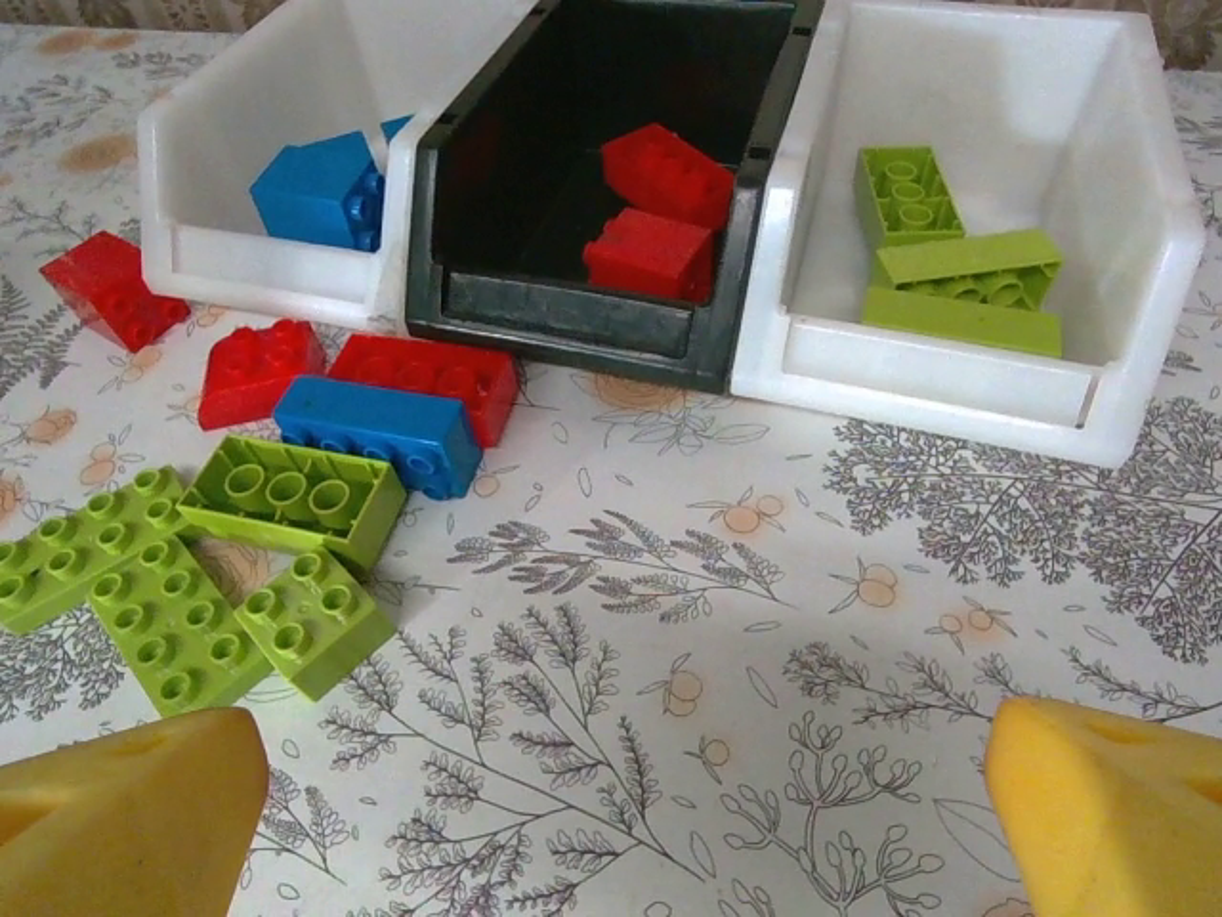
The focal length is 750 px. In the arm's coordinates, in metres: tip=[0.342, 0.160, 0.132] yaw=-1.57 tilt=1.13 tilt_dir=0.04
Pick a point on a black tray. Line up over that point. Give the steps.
Black tray: at (562, 310)
Spot straight below the gripper: (661, 902)
Gap right in the image ~ -0.024 m
Gap up in the image ~ 0.173 m
Image right, in the arm's axes = (cos(yaw), sin(yaw)) = (cos(-1.57), sin(-1.57)) = (0.001, -1.000)
Image up, in the arm's axes = (-sin(yaw), cos(yaw)) = (1.000, 0.001)
Move = gap right * image right + gap up * image up = -0.024 * (0.001, -1.000) + 0.173 * (1.000, 0.001) = (0.173, 0.024) m
New position = tip + move = (0.342, 0.160) + (0.173, 0.024) = (0.515, 0.184) m
Distance to move = sqrt(0.173**2 + 0.024**2) = 0.175 m
Already lined up (within 0.02 m)? 0.175 >= 0.02, so no
